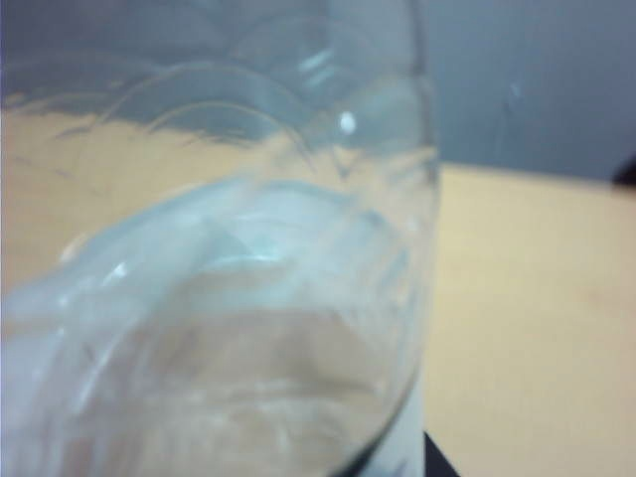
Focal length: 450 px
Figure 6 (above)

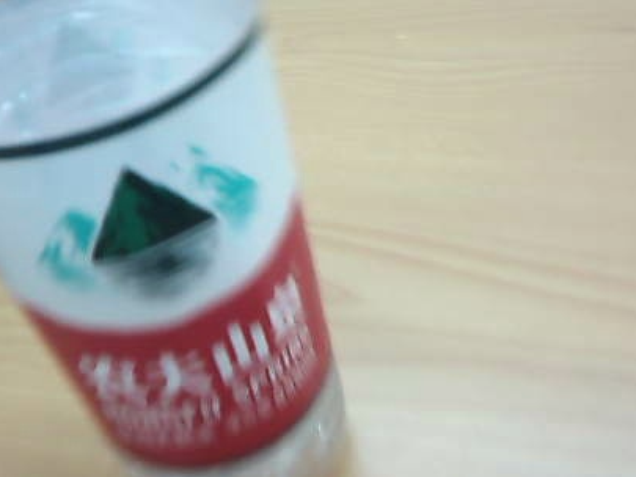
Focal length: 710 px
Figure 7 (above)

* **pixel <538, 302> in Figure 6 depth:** 1.0 feet
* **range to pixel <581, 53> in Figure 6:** 4.6 feet
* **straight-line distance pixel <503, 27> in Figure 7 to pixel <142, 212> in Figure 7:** 1.0 feet
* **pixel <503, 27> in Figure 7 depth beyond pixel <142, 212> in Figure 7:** 0.8 feet
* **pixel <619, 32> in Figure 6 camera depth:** 4.4 feet
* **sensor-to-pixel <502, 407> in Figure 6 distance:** 0.8 feet
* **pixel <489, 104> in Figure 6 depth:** 5.1 feet
